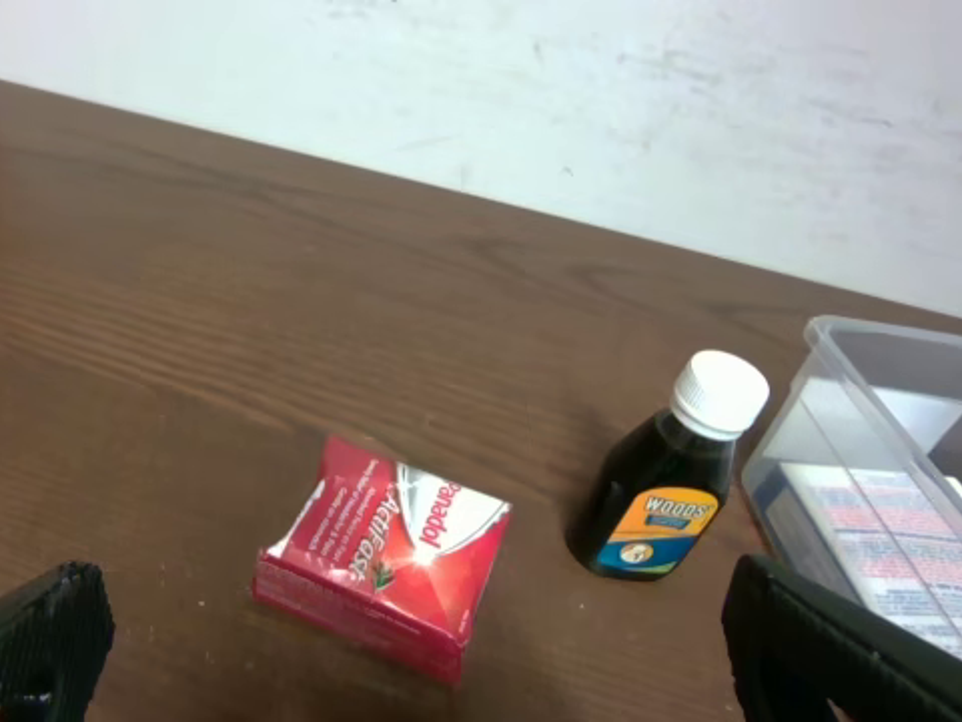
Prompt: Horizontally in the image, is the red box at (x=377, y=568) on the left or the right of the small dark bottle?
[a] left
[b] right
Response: a

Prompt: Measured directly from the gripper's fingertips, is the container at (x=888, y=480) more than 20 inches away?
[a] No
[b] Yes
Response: a

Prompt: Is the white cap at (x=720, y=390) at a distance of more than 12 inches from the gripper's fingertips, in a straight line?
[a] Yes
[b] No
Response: b

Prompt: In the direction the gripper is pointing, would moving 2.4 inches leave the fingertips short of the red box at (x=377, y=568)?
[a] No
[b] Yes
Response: b

